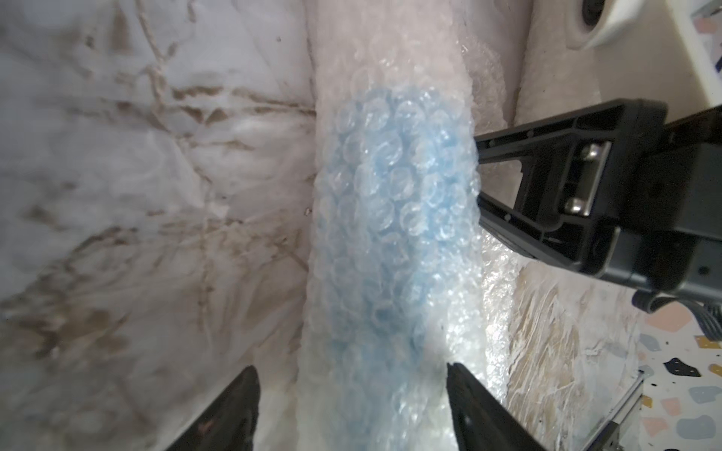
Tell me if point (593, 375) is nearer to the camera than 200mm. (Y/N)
N
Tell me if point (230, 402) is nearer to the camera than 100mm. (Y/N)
Y
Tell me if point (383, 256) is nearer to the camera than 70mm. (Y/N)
N
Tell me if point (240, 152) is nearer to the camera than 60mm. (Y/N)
N
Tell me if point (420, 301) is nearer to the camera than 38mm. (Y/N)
N
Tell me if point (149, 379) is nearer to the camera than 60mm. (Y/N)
N
